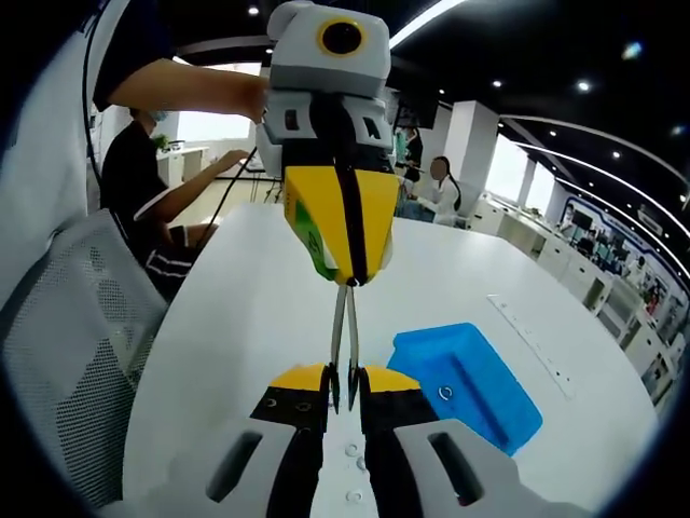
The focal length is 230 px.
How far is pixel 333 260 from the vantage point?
82 mm

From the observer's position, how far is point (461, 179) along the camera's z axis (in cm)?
356.9

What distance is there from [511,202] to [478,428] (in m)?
5.971

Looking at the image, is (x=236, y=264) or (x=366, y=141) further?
(x=236, y=264)

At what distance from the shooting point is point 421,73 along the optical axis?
2.693 metres

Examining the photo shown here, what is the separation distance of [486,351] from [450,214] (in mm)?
2194

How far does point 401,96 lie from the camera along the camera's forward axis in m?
1.492

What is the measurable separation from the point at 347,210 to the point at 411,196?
2383 millimetres

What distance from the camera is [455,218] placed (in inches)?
82.85

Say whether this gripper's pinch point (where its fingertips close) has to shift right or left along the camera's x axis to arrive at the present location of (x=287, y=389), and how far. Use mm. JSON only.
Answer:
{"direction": "left", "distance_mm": 27}

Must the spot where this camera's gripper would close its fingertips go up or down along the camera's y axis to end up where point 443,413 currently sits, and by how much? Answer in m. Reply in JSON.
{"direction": "down", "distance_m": 0.097}

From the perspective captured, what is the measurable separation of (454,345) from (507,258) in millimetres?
641

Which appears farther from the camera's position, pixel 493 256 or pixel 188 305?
pixel 493 256

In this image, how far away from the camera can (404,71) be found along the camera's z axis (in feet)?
9.050

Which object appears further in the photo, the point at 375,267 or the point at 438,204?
the point at 438,204

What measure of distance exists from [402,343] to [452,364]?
105 mm

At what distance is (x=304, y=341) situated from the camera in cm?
25.5

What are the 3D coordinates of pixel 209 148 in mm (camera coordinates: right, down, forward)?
(-2633, -2241, 3422)

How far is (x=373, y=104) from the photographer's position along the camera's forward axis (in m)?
0.128

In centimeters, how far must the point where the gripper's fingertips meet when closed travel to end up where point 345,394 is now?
10.4

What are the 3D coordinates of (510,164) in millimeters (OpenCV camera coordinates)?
(3906, -2375, 4009)

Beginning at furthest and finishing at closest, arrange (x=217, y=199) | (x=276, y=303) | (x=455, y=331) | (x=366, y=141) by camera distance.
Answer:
(x=217, y=199), (x=276, y=303), (x=455, y=331), (x=366, y=141)

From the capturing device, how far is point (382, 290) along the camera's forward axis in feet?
1.236

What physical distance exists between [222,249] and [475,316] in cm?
48.5

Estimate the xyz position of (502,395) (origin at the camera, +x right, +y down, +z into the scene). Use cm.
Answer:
(17.7, 14.8, 18.1)

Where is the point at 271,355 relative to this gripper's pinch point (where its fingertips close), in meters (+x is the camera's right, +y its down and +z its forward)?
(-0.086, 0.038, 0.101)

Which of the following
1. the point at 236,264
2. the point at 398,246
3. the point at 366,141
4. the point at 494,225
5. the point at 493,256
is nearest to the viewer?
the point at 366,141
